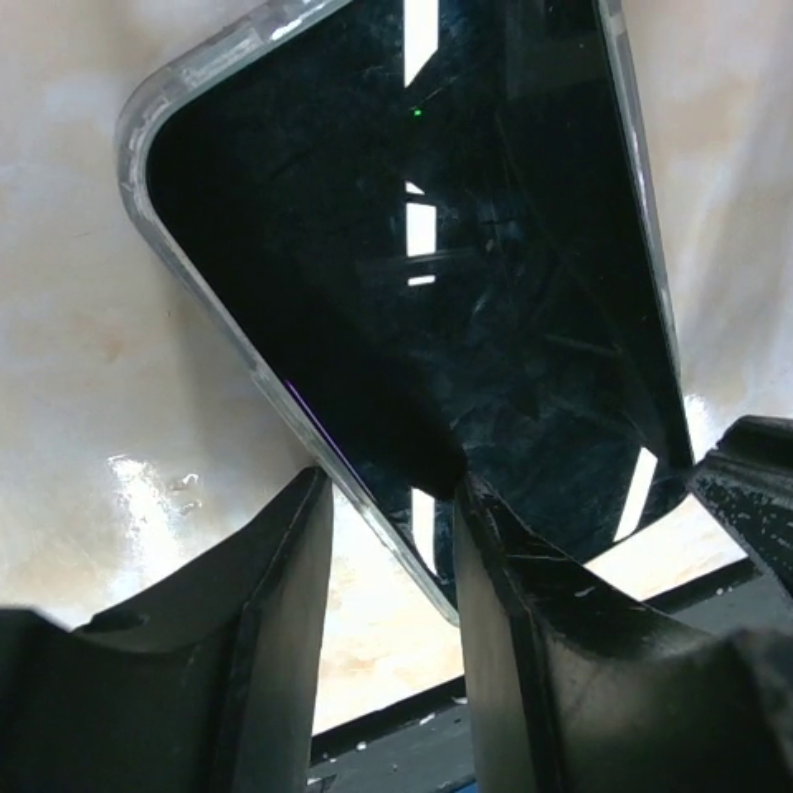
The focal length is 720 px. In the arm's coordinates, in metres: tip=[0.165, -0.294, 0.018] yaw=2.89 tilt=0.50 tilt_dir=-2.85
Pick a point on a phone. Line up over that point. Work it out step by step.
Phone: at (382, 164)
Where the gripper would land: (386, 489)
Error right in the image ≈ -0.001 m
Error up in the image ≈ 0.068 m
Image right, in the arm's axes = (cos(yaw), sin(yaw)) = (cos(2.89), sin(2.89)) = (-0.969, 0.249)
Image up, in the arm's axes = (-sin(yaw), cos(yaw)) = (-0.249, -0.969)
Move = error right × image right + error up × image up = -0.001 × (-0.969, 0.249) + 0.068 × (-0.249, -0.969) = (-0.016, -0.066) m
Goal = tip + move = (0.165, -0.294) + (-0.016, -0.066) = (0.149, -0.360) m
Distance to move = √((-0.016)² + (-0.066)²) = 0.068 m
Lined up before the move (within 0.02 m)? 0.068 ≥ 0.02, so no
